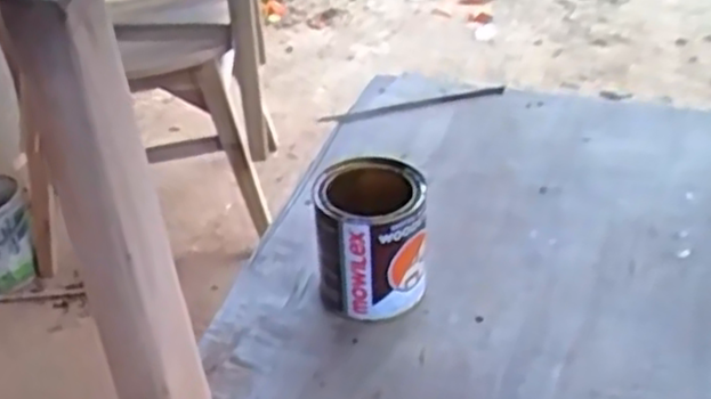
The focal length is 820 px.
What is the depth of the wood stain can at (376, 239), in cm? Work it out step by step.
Endpoints: (369, 157), (369, 320)
Physical size: about 16.5 cm
Size in pixels = 320 - 157 = 163 px
Depth = focal length * physical size / size in pixels = 820 * 16.5 / 163 = 83.0 cm
